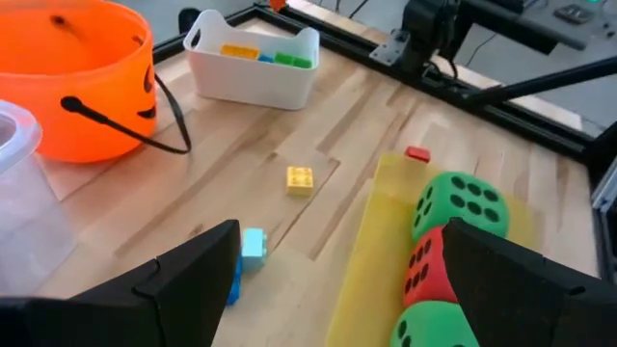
i want the white bin near (234,78) where the yellow tray near (369,305) is. how far left/right, up/down and forward/back in camera terms? I need it in cm. Count right and down and forward as positive.
(17.4, 27.9, -13.9)
Determine whether the block near (457,196) must be displaced right or left in the image frame to align with the gripper.
left
To bring the white bin near (234,78) over to the block near (457,196), does the robot need to move it down or up in the image?
down
